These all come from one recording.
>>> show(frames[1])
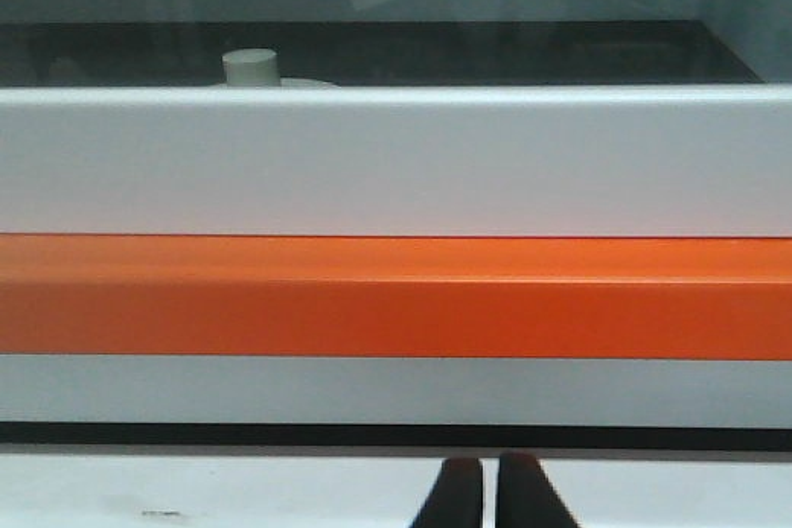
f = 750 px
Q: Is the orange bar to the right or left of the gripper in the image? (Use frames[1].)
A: Left
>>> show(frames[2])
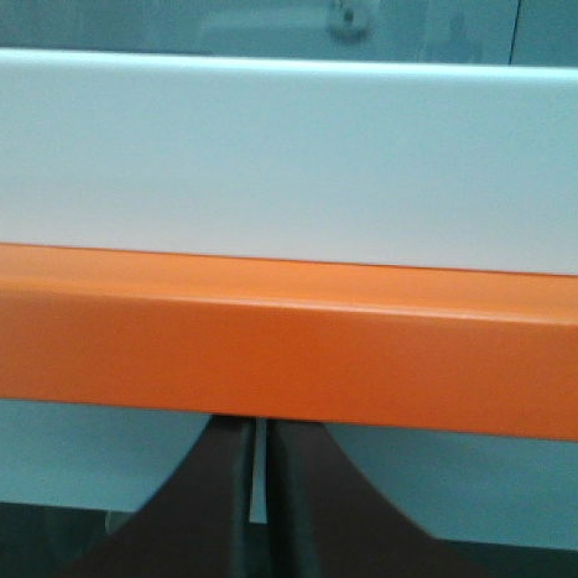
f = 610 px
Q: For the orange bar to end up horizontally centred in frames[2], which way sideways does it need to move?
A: Left
